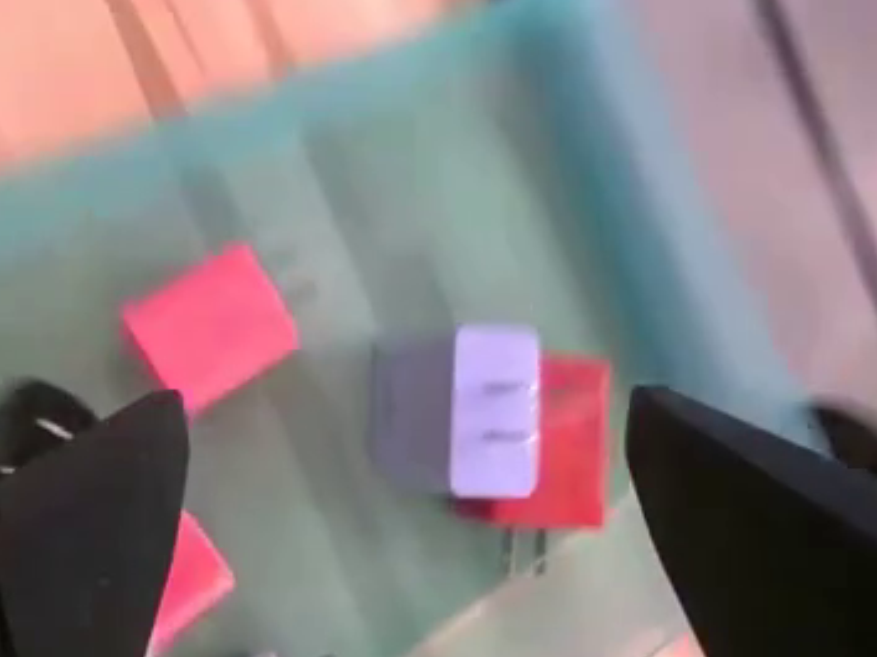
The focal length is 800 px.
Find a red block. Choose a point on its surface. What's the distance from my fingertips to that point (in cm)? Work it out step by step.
Where the fingertips would meet: at (426, 416), depth ≈ 10.9 cm
Red block: at (209, 323), depth ≈ 20.9 cm
Ahead = object depth - fingertip depth = 20.9 - 10.9 = 10.0 cm
Right of the fingertips ≈ -4.7 cm
Down from the fingertips ≈ -0.7 cm
Straight-line distance = √(ahead² + right² + down²) = √(10.0² + (-4.7)² + (-0.7)²) = 11.1 cm
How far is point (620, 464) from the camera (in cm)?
29.4
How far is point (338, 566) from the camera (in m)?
0.252
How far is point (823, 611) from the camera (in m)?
0.070
